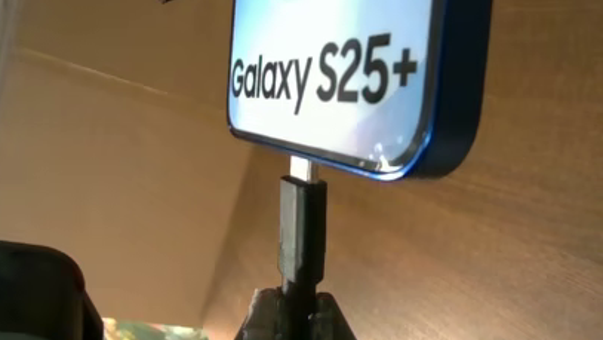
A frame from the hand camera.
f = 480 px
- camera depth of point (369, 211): 52.0 cm
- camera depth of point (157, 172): 83.5 cm
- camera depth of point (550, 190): 33.5 cm
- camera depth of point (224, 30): 82.7 cm
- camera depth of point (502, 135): 38.3 cm
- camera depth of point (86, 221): 81.3 cm
